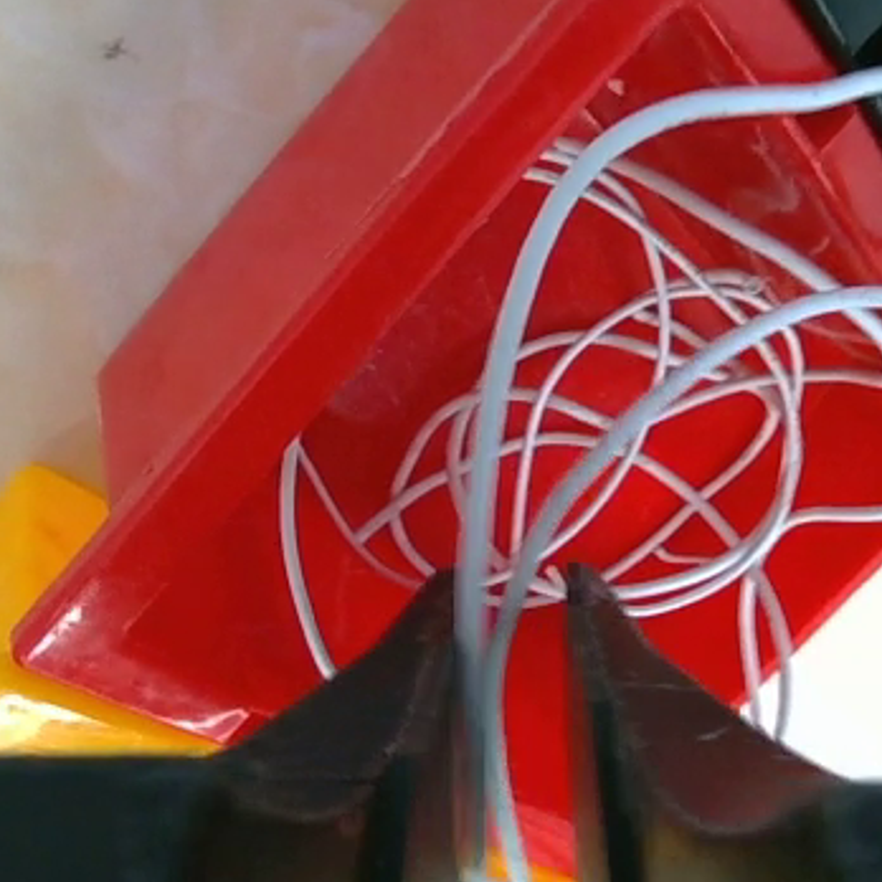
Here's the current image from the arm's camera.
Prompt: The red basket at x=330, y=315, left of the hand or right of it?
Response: Left

